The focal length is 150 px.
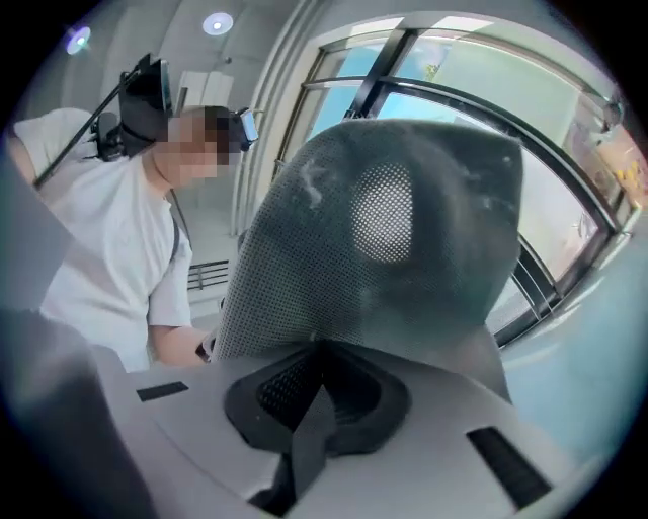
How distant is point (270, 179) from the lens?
2984mm
